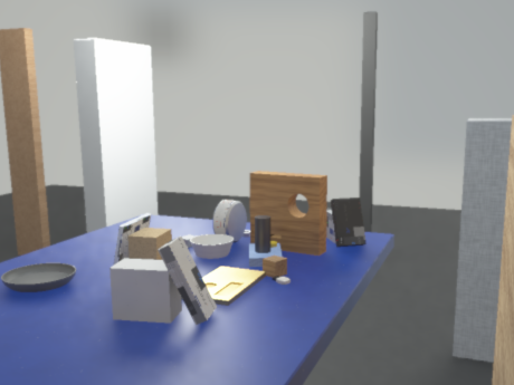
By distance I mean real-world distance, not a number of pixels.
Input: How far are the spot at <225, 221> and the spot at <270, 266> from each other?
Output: about 8.4 inches
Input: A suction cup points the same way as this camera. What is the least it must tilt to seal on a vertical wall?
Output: about 10°
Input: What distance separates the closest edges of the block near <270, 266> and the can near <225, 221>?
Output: about 7.2 inches
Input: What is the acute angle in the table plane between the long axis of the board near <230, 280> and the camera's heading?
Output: about 23°
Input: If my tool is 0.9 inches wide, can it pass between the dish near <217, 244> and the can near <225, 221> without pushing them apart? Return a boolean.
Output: false
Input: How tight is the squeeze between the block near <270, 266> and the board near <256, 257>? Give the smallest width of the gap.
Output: about 1.1 inches
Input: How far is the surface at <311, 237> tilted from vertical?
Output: about 0°
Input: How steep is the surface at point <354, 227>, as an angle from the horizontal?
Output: about 66°
